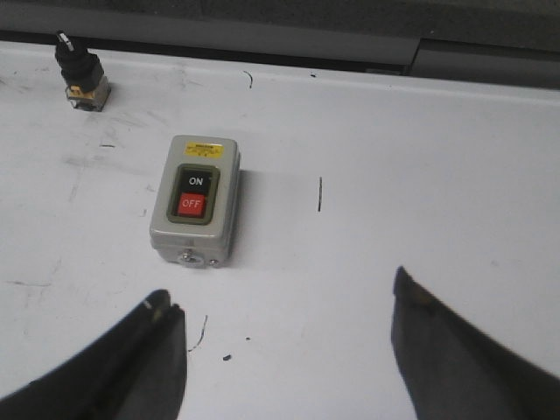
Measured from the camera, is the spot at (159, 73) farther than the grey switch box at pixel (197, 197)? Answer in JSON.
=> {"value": true}
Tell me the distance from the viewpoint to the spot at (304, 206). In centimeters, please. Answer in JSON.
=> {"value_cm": 38.5}
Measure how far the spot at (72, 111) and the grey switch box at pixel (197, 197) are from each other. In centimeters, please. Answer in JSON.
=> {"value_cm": 20.0}
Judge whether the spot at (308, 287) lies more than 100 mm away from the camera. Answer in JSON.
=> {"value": true}
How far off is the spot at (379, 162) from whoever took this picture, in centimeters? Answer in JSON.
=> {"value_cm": 41.5}
